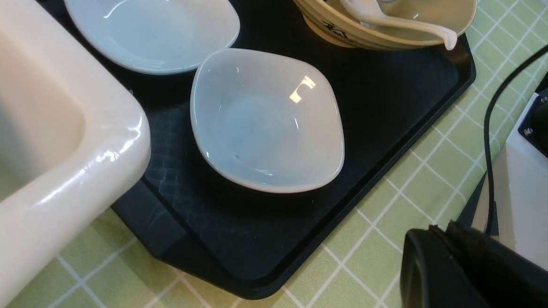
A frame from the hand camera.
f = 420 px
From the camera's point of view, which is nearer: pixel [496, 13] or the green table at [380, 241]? Should be the green table at [380, 241].
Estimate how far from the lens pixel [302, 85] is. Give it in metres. 0.365 m.
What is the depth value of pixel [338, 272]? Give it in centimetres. Roughly 32.3 cm.
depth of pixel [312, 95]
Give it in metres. Its depth is about 0.364 m.
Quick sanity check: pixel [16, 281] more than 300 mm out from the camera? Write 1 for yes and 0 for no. 0
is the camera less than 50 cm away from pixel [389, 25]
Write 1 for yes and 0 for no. 1
